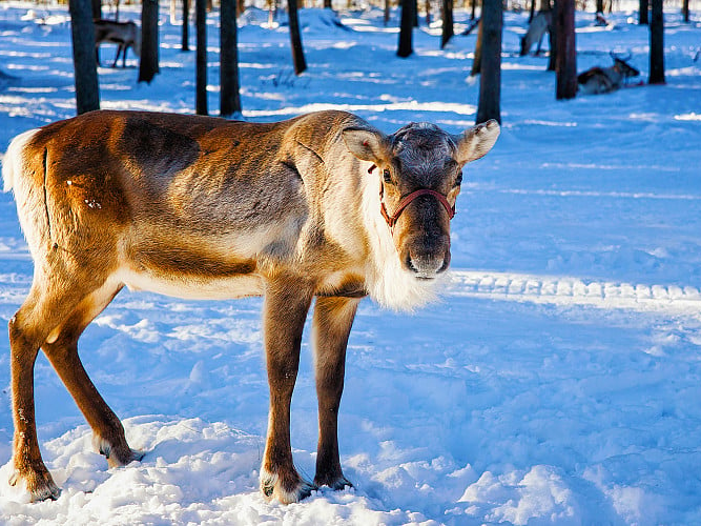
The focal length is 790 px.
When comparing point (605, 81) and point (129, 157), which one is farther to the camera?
point (605, 81)

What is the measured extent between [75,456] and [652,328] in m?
4.24

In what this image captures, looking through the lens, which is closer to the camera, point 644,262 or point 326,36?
point 644,262

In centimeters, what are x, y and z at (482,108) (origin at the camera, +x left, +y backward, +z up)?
(-256, -1529, 298)

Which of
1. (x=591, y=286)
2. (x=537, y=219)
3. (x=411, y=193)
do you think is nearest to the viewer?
(x=411, y=193)

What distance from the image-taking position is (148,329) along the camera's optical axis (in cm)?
629

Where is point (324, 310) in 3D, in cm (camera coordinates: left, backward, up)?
(14, -425, -26)

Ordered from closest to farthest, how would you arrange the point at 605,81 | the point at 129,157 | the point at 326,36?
1. the point at 129,157
2. the point at 605,81
3. the point at 326,36

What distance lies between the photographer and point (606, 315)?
6390 mm

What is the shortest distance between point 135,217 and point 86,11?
29.6ft

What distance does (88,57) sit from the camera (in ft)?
39.8

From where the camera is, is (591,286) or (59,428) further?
(591,286)

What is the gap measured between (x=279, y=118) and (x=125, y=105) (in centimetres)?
416

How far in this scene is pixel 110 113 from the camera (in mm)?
4430

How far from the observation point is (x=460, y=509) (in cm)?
383

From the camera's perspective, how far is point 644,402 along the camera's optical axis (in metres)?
4.91

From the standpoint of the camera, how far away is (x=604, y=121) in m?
16.3

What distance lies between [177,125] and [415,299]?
5.47 feet

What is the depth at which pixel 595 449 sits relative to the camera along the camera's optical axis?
4398mm

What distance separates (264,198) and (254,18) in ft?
153

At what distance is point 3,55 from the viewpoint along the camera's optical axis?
27985 mm

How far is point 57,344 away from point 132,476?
891mm

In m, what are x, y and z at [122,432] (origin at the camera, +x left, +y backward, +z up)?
(1.26, -4.44, -0.94)
